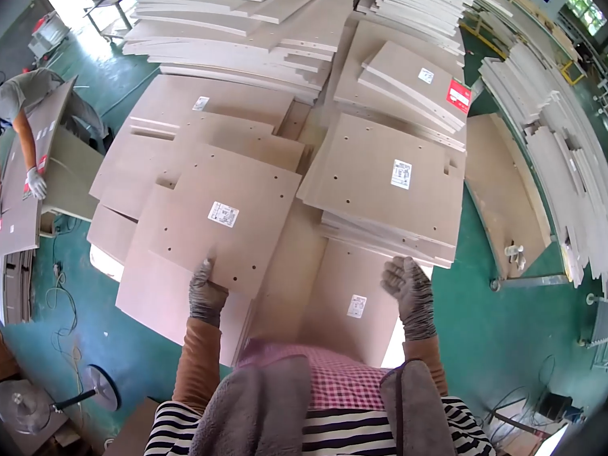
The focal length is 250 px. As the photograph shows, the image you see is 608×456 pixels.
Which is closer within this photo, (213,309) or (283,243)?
(213,309)

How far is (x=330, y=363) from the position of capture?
32.2 cm

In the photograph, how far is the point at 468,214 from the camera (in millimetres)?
1388

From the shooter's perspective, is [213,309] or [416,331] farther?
[213,309]

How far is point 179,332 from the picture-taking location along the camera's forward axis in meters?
0.48

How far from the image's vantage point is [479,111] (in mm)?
1368

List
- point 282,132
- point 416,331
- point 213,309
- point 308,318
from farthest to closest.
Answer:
1. point 282,132
2. point 308,318
3. point 213,309
4. point 416,331

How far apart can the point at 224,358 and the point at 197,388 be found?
0.10 m

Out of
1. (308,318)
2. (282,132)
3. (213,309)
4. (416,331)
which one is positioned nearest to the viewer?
(416,331)

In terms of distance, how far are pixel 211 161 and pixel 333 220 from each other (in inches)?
12.05

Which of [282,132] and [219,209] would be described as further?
[282,132]

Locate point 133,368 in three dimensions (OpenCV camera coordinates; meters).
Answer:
(-1.152, 0.970, 1.187)

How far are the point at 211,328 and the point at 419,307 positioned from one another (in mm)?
384

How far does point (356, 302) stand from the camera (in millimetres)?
638

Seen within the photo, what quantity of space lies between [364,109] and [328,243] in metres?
0.38

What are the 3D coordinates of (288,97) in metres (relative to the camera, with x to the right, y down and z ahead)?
(-0.052, -0.417, 0.718)

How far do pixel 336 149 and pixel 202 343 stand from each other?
46.5 centimetres

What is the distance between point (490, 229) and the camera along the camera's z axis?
1.26 metres

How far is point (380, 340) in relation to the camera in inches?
24.37

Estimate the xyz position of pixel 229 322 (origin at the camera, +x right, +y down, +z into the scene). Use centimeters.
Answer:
(-15.4, 19.7, 47.1)

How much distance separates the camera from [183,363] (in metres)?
0.37

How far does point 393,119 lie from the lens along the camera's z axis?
0.62 metres

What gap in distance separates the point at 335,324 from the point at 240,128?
1.912 feet
